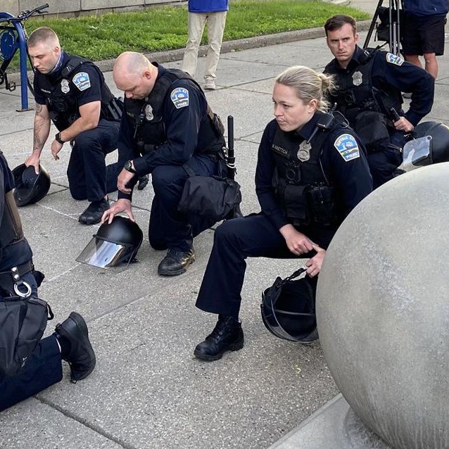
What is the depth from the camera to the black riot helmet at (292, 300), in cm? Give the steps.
Opposite edges: (301, 267), (301, 343)
Actual span across the line of sight ≈ 38.1 cm
Apparent span = 343 − 267 = 76 px
Focal length ≈ 850 px
Depth = focal length × actual span ÷ apparent span = 850 × 38.1 ÷ 76 = 426.1 cm
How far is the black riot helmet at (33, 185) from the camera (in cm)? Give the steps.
Opposite edges: (24, 163), (24, 206)
Actual span across the line of sight ≈ 33.8 cm
Apparent span = 206 − 163 = 43 px
Depth = focal length × actual span ÷ apparent span = 850 × 33.8 ÷ 43 = 668.1 cm
